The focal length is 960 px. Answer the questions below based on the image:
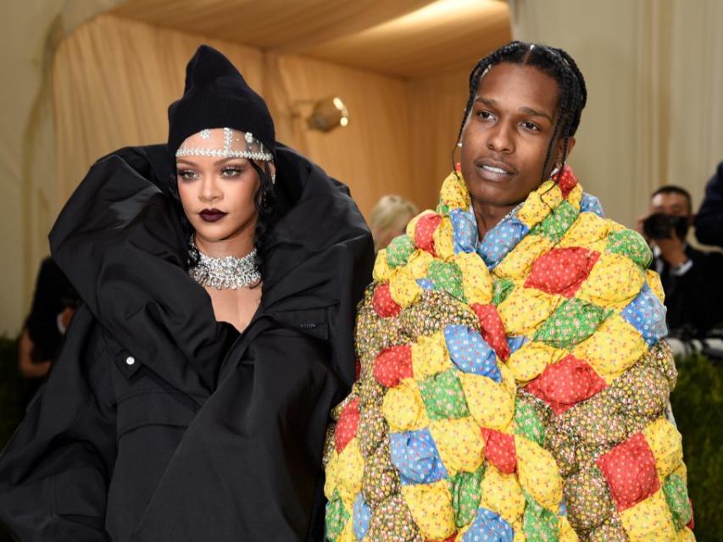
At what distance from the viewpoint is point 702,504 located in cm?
380

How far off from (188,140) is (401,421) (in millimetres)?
765

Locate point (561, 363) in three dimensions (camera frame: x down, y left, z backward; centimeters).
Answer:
(16, -35, -168)

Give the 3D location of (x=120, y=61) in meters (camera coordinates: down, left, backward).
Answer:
(-1.41, 1.61, -6.45)

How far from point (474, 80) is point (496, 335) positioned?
516mm

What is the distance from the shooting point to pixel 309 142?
8108 mm

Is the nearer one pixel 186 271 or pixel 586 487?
pixel 586 487

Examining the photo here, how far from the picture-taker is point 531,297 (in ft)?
5.68

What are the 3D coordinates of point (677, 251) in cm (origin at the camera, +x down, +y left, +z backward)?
(-8, -139, -425)

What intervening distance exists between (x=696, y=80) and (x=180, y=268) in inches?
164

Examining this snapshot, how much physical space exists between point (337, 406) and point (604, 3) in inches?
156

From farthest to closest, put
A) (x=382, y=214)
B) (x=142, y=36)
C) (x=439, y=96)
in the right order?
(x=439, y=96) → (x=142, y=36) → (x=382, y=214)

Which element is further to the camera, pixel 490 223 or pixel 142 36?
pixel 142 36

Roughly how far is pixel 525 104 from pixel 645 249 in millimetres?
344

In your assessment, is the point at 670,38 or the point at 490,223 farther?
the point at 670,38

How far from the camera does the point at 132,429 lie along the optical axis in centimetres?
196

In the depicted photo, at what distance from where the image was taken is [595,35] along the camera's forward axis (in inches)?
206

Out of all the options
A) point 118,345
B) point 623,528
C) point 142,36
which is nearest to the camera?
point 623,528

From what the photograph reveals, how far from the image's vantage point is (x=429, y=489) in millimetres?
1690

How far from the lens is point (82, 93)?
6.08m

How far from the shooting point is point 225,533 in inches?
71.4

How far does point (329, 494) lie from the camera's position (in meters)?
1.87

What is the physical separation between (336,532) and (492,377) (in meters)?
0.44
